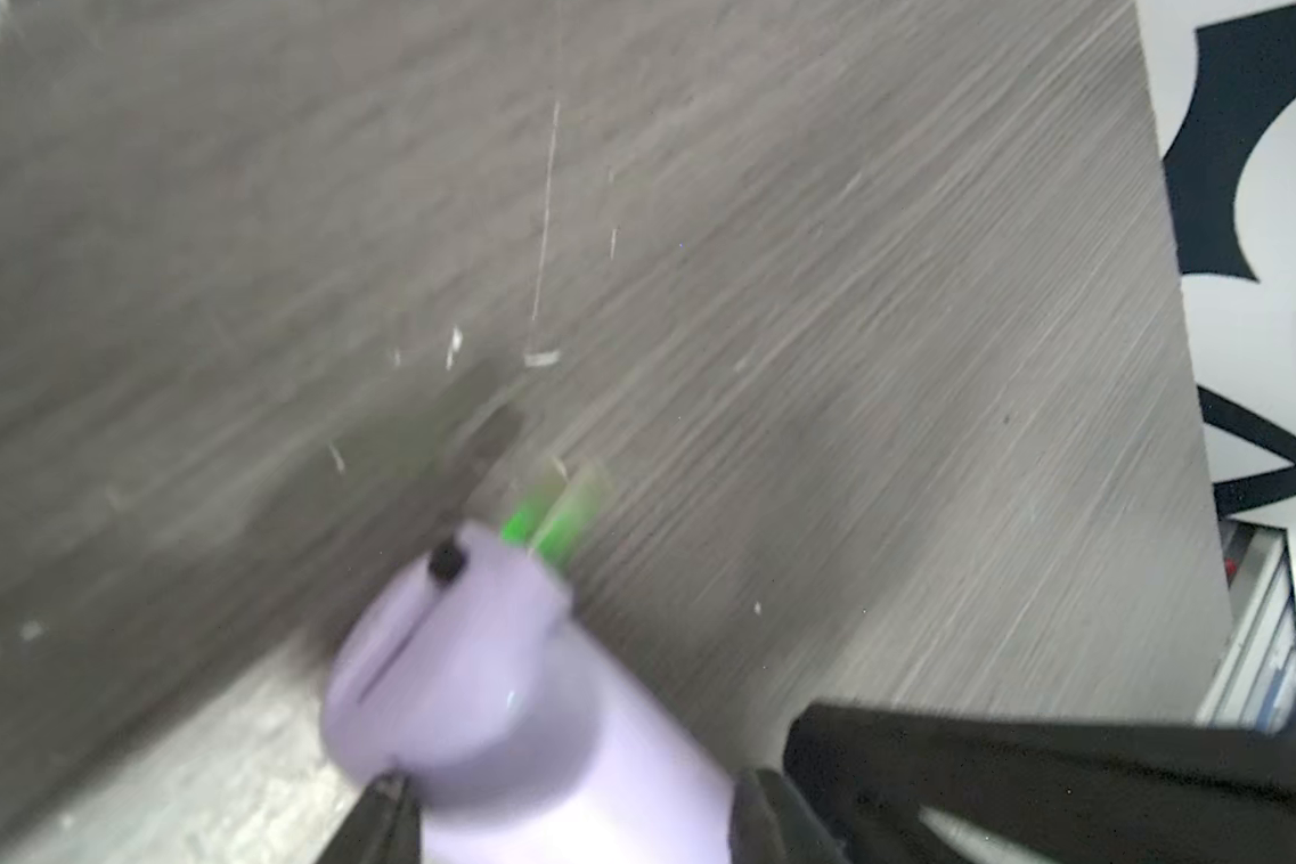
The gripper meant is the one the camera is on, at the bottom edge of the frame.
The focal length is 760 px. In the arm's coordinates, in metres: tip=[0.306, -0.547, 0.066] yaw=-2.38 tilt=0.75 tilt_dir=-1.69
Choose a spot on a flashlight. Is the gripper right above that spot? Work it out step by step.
Flashlight: at (561, 793)
Spot straight below the gripper: (544, 800)
Error right in the image ≈ 0.003 m
Error up in the image ≈ 0.000 m
Image right, in the arm's axes = (cos(yaw), sin(yaw)) = (cos(-2.38), sin(-2.38)) = (-0.724, -0.690)
Image up, in the arm's axes = (-sin(yaw), cos(yaw)) = (0.690, -0.724)
Move = error right * image right + error up * image up = 0.003 * (-0.724, -0.690) + 0.000 * (0.690, -0.724) = (-0.002, -0.002) m
Target = tip + move = (0.306, -0.547) + (-0.002, -0.002) = (0.304, -0.549) m
Length of the move = sqrt((-0.002)^2 + (-0.002)^2) = 0.003 m
Lined up (within 0.02 m)? 0.003 < 0.02, so yes
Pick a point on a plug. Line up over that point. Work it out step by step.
Plug: at (559, 725)
Spot straight below the gripper: (544, 800)
Error right in the image ≈ 0.004 m
Error up in the image ≈ 0.007 m
Image right, in the arm's axes = (cos(yaw), sin(yaw)) = (cos(-2.38), sin(-2.38)) = (-0.724, -0.690)
Image up, in the arm's axes = (-sin(yaw), cos(yaw)) = (0.690, -0.724)
Move = error right * image right + error up * image up = 0.004 * (-0.724, -0.690) + 0.007 * (0.690, -0.724) = (0.002, -0.008) m
Target = tip + move = (0.306, -0.547) + (0.002, -0.008) = (0.308, -0.555) m
Length of the move = sqrt(0.002^2 + (-0.008)^2) = 0.008 m
Lined up before the move (within 0.02 m)? 0.008 < 0.02, so yes
